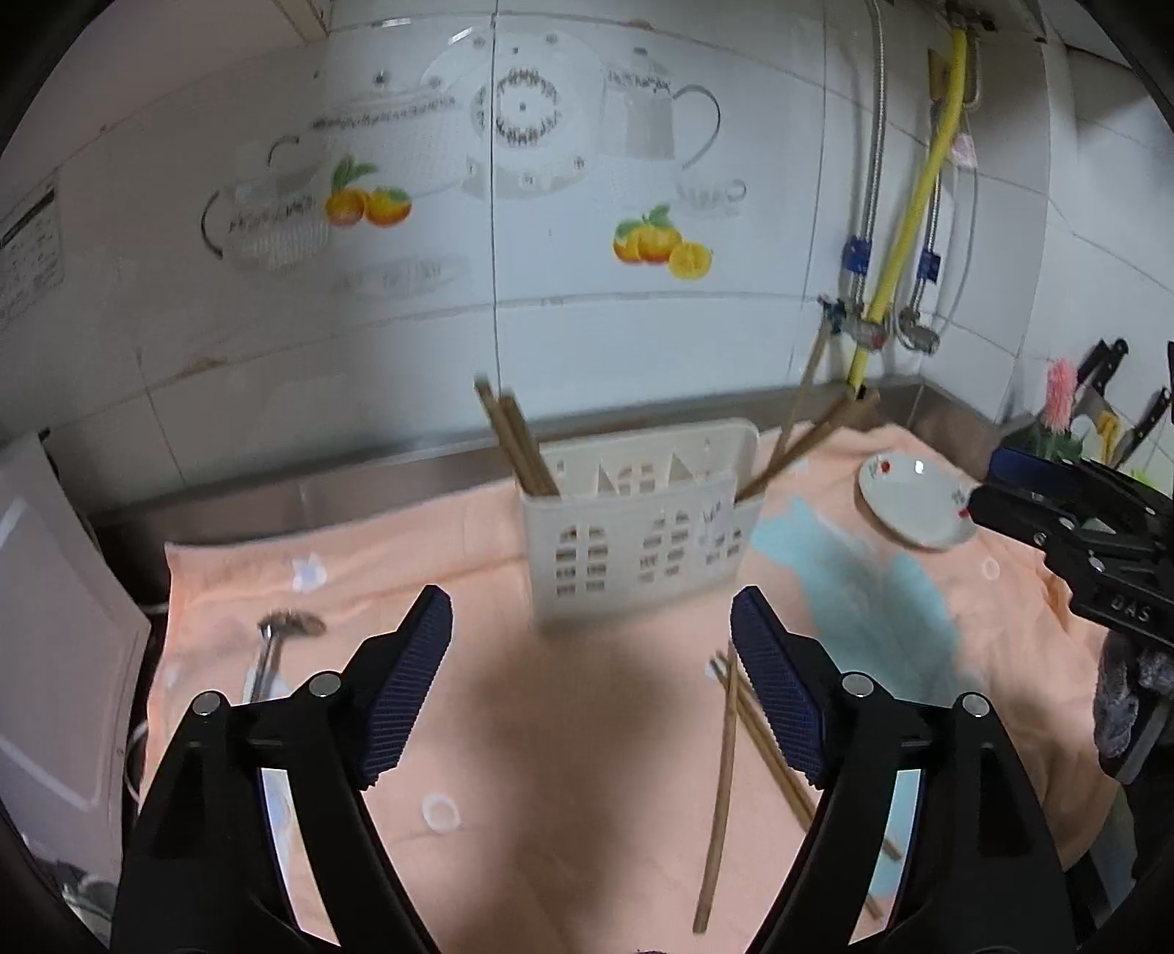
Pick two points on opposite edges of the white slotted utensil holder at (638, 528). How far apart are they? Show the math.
Actual size ≈ 14.5 cm
Edges: (633, 431), (655, 605)
Size in pixels = √((655 − 633)² + (605 − 431)²) = 175 px
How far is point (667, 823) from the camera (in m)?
0.228
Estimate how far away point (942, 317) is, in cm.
52.0
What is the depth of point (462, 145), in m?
0.256
